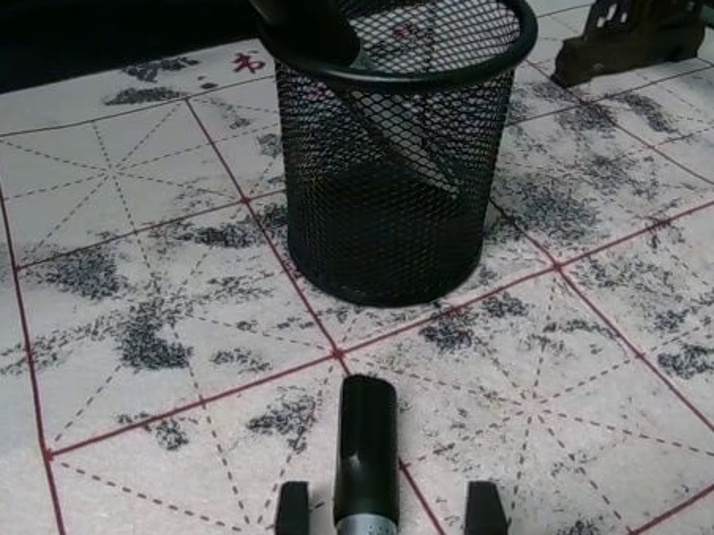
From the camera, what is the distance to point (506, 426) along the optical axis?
204 millimetres

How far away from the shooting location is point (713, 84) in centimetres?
36.5

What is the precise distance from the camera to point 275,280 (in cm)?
25.1

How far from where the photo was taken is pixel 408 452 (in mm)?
197

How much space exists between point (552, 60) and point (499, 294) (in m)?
0.204

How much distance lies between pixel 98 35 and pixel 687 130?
13.56 inches

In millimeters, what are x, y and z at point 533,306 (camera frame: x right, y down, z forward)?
(69, 16, 242)

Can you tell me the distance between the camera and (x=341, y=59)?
0.203 metres

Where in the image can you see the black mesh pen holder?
[403, 136]

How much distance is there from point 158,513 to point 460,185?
14.3cm

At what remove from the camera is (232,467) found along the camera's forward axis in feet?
0.631

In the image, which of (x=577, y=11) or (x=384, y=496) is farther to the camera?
(x=577, y=11)

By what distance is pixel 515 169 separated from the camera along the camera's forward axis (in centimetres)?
30.6

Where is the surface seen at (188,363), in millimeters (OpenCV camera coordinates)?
(-60, 35, 221)

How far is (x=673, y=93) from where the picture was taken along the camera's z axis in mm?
357

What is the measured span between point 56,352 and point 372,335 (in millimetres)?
115

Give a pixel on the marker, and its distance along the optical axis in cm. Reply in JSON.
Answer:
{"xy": [367, 505], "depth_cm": 16.7}

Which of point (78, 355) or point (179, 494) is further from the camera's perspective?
point (78, 355)

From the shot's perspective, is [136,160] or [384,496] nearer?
[384,496]
